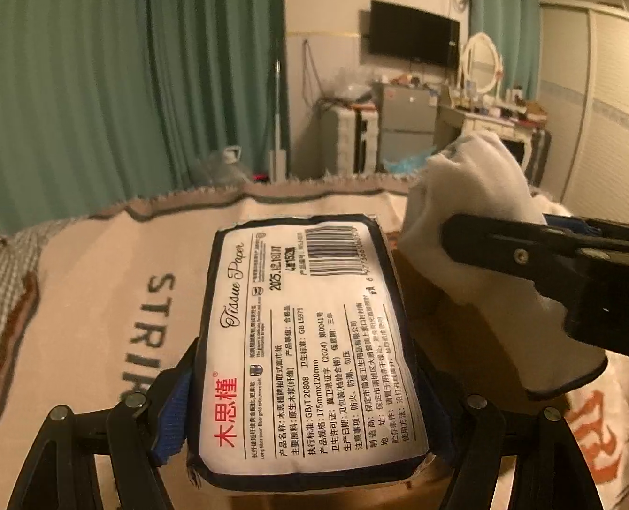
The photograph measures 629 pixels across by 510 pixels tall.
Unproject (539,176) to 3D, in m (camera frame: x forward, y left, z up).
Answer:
(1.875, -1.945, 0.703)

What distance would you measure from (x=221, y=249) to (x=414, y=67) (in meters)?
2.215

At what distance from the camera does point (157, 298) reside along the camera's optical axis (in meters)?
0.324

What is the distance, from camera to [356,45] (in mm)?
1582

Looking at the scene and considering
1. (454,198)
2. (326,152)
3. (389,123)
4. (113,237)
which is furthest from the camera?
(326,152)

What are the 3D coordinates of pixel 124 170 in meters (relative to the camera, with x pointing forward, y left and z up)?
(1.214, 0.972, 0.447)

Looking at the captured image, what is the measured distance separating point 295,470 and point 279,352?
0.036 meters

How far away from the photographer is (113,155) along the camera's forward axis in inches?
43.17

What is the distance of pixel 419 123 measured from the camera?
63.81 inches

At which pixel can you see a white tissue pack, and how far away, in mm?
(307,341), 86 mm

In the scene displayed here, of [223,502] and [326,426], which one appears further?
[223,502]

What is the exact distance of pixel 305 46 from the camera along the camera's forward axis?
1.569 m

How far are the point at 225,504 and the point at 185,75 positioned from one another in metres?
2.159

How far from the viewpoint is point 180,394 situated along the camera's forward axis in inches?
2.76

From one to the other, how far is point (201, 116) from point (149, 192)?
2.240 feet

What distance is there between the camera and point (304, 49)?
1.584 meters

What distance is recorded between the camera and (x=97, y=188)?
0.977 m

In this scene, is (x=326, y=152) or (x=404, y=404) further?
(x=326, y=152)
